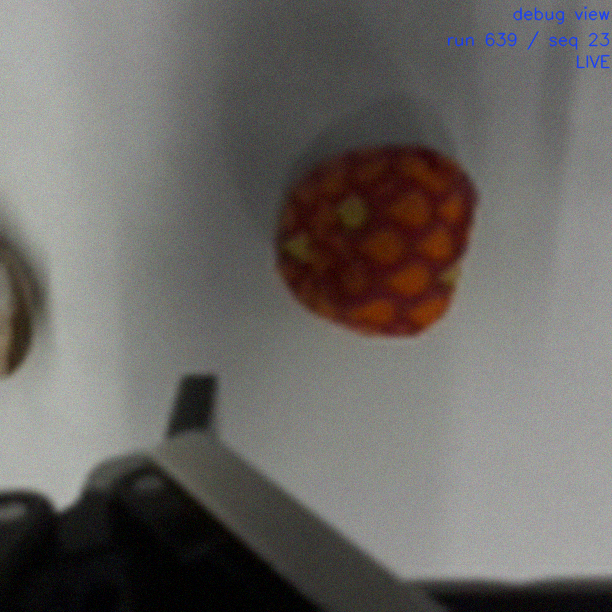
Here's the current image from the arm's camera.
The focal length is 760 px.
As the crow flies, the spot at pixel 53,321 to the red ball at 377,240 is 13.6cm.
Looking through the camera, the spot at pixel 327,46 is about 26.7cm away.
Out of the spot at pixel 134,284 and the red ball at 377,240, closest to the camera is the red ball at 377,240.
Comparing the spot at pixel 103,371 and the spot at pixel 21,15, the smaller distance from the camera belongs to the spot at pixel 21,15.
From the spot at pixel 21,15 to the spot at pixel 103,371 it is 13.7cm.
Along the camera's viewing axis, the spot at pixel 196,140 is 27.5cm out.
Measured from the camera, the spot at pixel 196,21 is 26.1cm away.
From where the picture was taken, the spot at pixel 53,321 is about 29.4cm away.
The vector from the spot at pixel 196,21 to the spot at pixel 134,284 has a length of 10.1cm.
